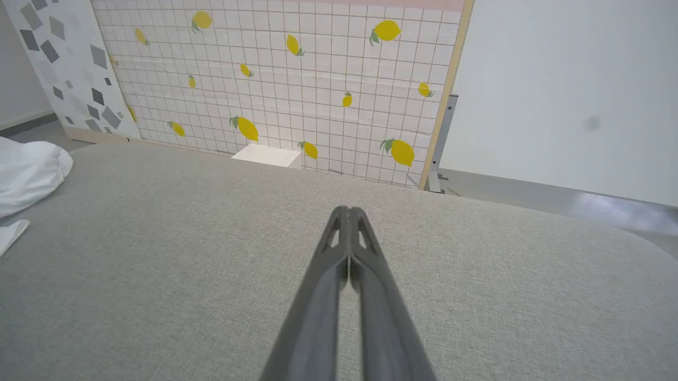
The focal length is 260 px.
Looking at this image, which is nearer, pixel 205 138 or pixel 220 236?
pixel 220 236

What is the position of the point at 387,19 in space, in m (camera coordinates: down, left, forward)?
(-0.465, -0.136, 0.709)

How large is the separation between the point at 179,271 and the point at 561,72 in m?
1.14

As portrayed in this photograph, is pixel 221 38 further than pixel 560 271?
Yes

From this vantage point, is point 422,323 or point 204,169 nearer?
point 422,323

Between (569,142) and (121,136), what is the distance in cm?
190.0

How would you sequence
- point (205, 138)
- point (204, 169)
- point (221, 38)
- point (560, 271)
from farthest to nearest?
point (205, 138)
point (221, 38)
point (204, 169)
point (560, 271)

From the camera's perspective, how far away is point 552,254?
30.7 centimetres

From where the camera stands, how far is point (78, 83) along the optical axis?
1.10 metres

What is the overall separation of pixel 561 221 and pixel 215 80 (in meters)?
1.05

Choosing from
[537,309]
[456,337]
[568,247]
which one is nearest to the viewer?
[456,337]

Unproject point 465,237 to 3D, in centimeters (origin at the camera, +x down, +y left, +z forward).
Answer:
(6.1, -15.8, 32.4)

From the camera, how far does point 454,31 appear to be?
0.68 meters

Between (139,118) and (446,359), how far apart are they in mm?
1403

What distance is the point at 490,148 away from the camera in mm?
1008

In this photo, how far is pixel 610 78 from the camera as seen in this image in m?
0.78

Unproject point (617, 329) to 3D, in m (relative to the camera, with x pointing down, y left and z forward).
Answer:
(0.131, -0.259, 0.226)

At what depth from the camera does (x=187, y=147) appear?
3.757 feet

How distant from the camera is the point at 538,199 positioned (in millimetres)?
1041

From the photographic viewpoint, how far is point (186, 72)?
948 mm

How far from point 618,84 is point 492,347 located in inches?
42.03

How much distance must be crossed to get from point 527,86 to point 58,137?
2205 mm

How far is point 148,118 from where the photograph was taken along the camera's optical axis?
1.11m
